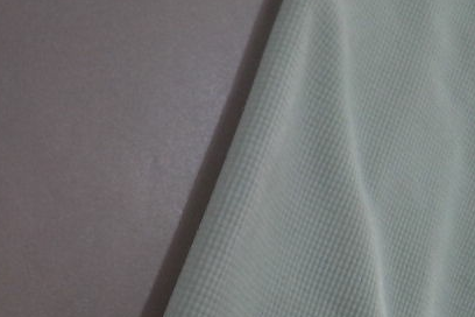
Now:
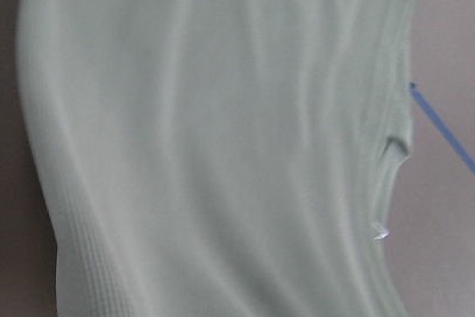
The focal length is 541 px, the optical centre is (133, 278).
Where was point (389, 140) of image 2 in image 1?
out of view
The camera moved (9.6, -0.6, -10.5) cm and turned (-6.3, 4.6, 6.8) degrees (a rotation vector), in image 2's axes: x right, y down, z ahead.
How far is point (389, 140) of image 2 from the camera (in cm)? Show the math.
In image 1: out of view, so can't triangulate
Estimated depth ~ 47.2 cm
